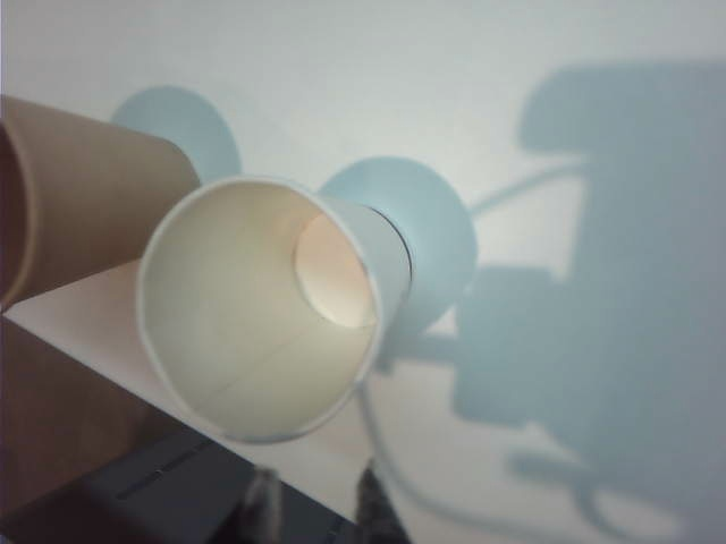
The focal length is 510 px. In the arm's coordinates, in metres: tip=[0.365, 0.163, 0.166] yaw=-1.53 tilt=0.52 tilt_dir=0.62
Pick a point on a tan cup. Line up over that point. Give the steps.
Tan cup: pixel (89, 186)
Where the gripper would land: (442, 325)
Error right in the picture ≈ -0.108 m
Error up in the picture ≈ 0.053 m
Picture right, in the arm's axes = (cos(yaw), sin(yaw)) = (cos(-1.53), sin(-1.53)) = (0.041, -0.999)
Picture up, in the arm's axes = (-sin(yaw), cos(yaw)) = (0.999, 0.041)
Move = error right × picture right + error up × picture up = -0.108 × (0.041, -0.999) + 0.053 × (0.999, 0.041) = (0.049, 0.110) m
Target = tip + move = (0.365, 0.163) + (0.049, 0.110) = (0.414, 0.273) m
Length of the move = √(0.049² + 0.110²) = 0.120 m
Already lined up (within 0.02 m)? 0.120 ≥ 0.02, so no
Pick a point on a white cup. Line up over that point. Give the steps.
White cup: pixel (273, 283)
Where the gripper would land: (442, 325)
Error right in the picture ≈ -0.068 m
Error up in the picture ≈ 0.016 m
Picture right, in the arm's axes = (cos(yaw), sin(yaw)) = (cos(-1.53), sin(-1.53)) = (0.041, -0.999)
Picture up, in the arm's axes = (-sin(yaw), cos(yaw)) = (0.999, 0.041)
Move = error right × picture right + error up × picture up = -0.068 × (0.041, -0.999) + 0.016 × (0.999, 0.041) = (0.013, 0.069) m
Target = tip + move = (0.365, 0.163) + (0.013, 0.069) = (0.378, 0.232) m
Length of the move = √(0.013² + 0.069²) = 0.070 m
Already lined up (within 0.02 m)? 0.070 ≥ 0.02, so no
